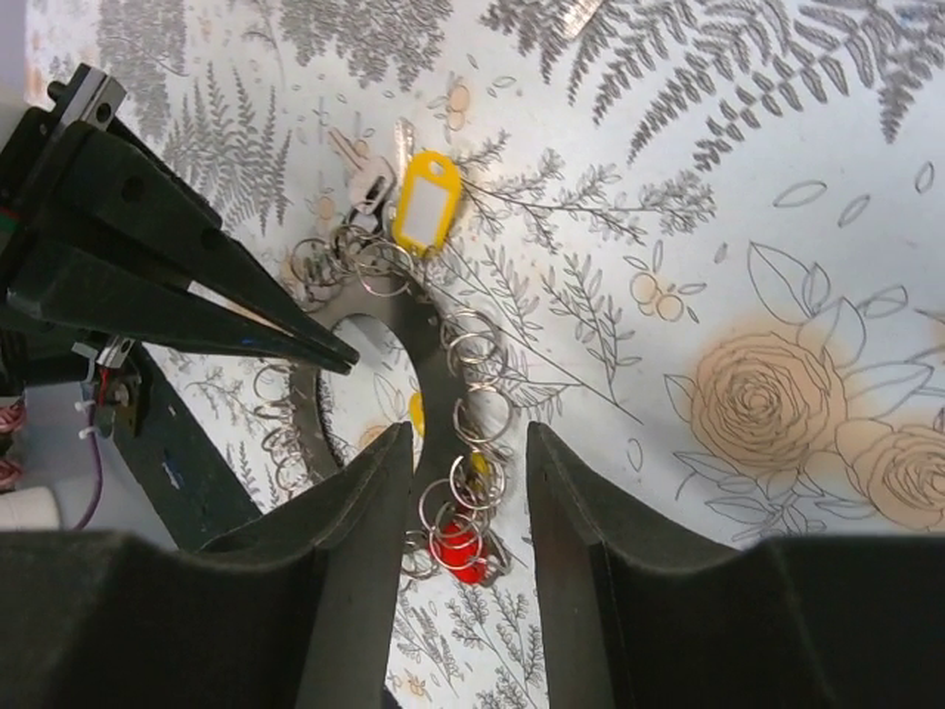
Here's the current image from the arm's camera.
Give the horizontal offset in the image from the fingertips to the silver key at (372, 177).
Left by 44 millimeters
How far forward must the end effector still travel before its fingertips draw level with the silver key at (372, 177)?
148 millimeters
